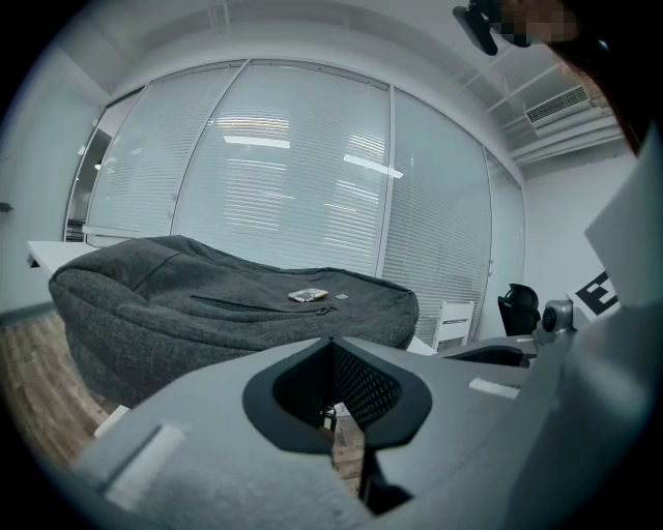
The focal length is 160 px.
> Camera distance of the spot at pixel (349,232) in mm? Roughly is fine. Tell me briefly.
Approximately 782 millimetres.
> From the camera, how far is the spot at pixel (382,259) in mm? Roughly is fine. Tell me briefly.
Around 797 millimetres.
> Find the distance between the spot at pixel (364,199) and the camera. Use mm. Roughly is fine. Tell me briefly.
789 millimetres.
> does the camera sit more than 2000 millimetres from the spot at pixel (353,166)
No
